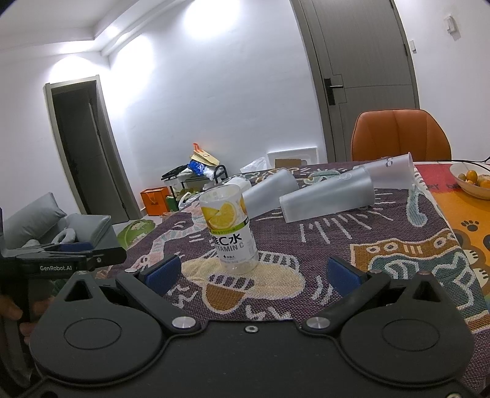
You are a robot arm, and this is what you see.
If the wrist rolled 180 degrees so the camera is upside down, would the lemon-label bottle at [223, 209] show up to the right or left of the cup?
right
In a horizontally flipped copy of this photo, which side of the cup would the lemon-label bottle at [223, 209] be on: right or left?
right
